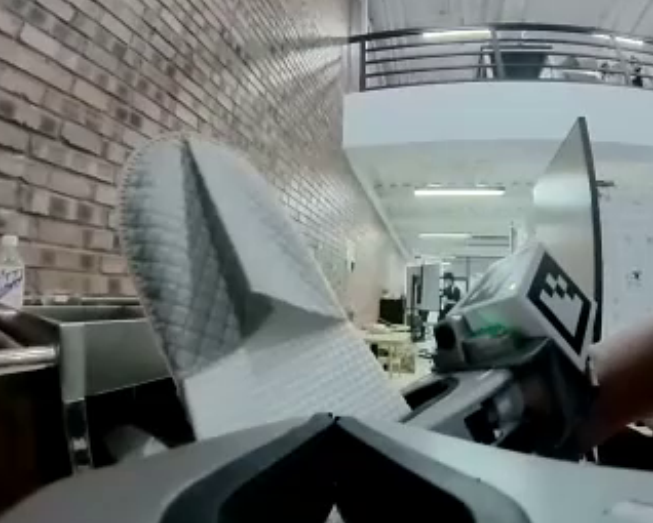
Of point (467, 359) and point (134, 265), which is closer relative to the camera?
point (134, 265)

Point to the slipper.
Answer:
[228, 302]

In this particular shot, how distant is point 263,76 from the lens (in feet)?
4.91

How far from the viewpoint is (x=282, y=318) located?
5.56 inches

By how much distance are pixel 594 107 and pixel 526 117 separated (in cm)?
71.9

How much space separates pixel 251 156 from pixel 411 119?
1.93 metres

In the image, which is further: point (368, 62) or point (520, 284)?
point (368, 62)

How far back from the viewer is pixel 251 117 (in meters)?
1.42

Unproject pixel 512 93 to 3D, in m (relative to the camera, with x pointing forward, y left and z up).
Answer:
(2.447, -1.731, 1.593)

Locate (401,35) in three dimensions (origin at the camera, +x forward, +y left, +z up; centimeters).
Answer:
(302.2, -83.7, 256.7)

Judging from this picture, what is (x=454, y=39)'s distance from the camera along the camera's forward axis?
2877 millimetres

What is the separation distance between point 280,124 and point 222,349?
5.895ft

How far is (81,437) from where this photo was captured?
249 mm

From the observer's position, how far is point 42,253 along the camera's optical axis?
22.31 inches

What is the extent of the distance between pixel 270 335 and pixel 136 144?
951mm

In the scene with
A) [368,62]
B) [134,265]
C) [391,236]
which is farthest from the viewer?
[391,236]

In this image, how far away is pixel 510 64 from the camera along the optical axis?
8.542ft

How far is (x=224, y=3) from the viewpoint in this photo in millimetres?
1128
